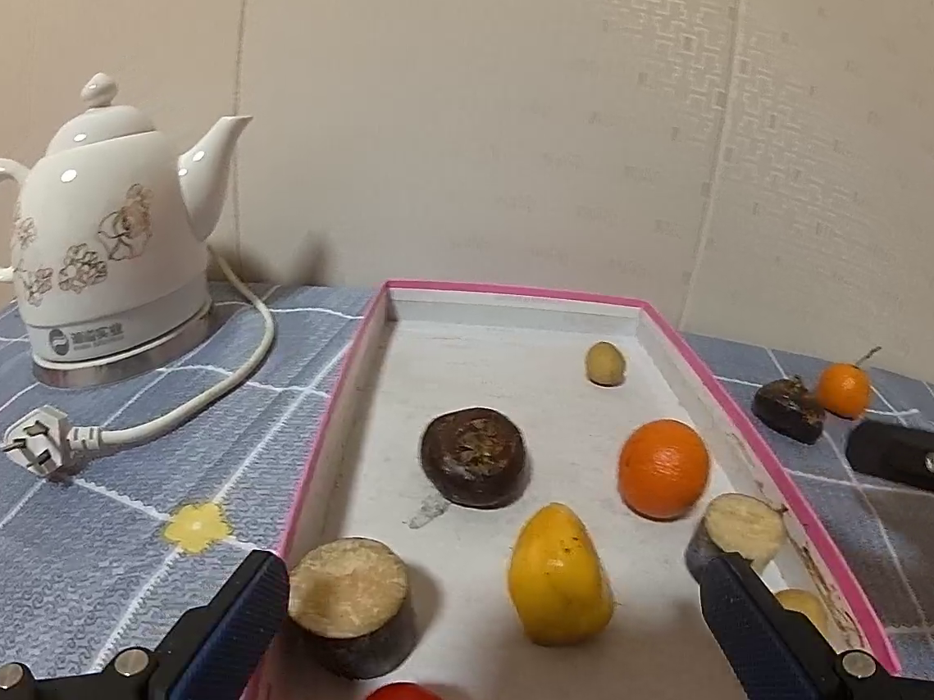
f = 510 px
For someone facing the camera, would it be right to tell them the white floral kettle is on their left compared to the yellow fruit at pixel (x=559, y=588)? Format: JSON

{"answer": "no"}

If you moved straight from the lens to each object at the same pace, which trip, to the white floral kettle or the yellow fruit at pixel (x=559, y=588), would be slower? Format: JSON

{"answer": "the white floral kettle"}

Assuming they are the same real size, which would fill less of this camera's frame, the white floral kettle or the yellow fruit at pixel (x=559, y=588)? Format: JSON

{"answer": "the white floral kettle"}

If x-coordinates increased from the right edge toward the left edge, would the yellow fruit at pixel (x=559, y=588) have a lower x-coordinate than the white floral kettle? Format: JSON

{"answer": "yes"}

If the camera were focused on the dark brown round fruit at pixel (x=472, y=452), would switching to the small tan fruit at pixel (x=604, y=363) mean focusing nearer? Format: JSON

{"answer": "no"}

